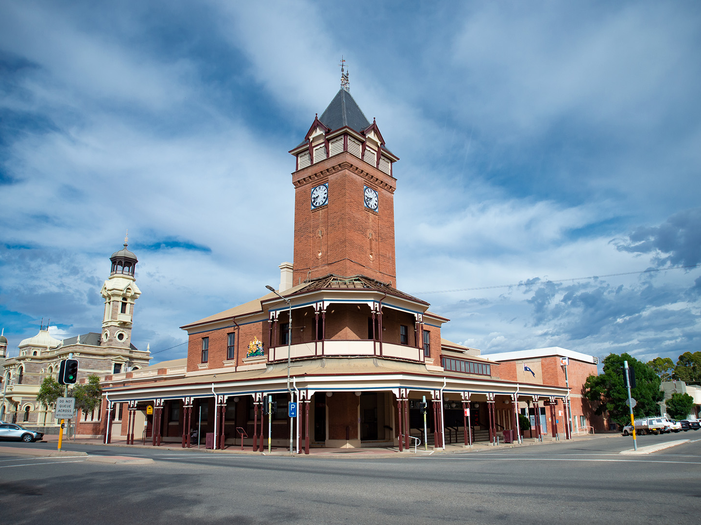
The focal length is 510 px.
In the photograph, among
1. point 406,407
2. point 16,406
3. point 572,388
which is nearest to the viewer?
point 406,407

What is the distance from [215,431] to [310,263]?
1429cm

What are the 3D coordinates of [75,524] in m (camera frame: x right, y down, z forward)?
(-4.37, 4.17, 8.29)

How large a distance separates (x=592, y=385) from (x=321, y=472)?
51517 mm

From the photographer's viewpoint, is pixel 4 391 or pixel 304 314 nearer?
pixel 304 314

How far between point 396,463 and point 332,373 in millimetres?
8721

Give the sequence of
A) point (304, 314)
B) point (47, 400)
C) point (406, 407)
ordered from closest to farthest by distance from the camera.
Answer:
point (406, 407)
point (304, 314)
point (47, 400)

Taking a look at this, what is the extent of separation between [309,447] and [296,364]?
5.09 meters

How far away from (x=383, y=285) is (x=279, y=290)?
950cm

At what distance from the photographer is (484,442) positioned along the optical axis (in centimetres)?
3587

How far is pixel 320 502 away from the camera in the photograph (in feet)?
31.5

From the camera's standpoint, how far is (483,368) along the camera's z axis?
167 feet

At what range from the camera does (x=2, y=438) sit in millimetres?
39535

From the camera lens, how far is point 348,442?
29252 millimetres

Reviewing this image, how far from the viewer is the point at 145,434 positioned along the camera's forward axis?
42003mm

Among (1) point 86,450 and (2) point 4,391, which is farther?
(2) point 4,391

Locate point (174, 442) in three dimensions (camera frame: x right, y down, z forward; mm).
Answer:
(-13099, 13459, 38682)

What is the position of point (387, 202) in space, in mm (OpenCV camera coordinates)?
(3144, -5024, 42863)

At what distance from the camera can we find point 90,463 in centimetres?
1821

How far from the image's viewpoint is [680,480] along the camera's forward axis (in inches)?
492

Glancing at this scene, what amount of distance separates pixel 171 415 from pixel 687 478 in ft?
122

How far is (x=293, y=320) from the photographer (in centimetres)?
3419

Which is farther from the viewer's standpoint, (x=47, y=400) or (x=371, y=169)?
(x=47, y=400)
